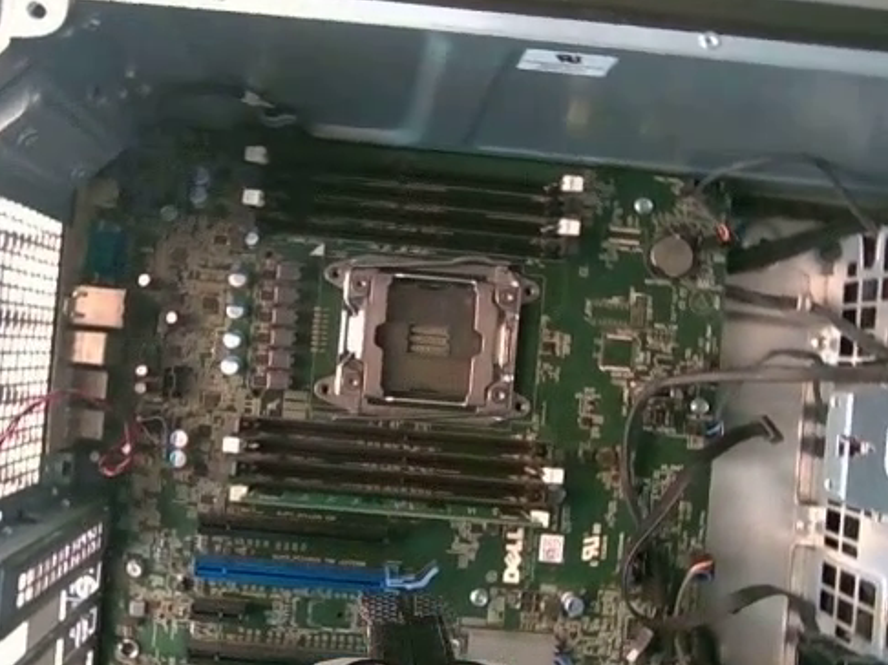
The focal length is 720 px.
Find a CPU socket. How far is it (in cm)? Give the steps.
Pixel: (428, 327)
Edges: (340, 334), (515, 339)
Span in the image = sqrt((515 - 340)^2 + (339 - 334)^2) = 175 px
Real span: about 8.4 cm
Depth = focal length * real span / span in the image = 720 * 8.4 / 175 = 34.6 cm
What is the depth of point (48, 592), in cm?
27.8
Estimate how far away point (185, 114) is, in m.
0.32
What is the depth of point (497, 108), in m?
0.29
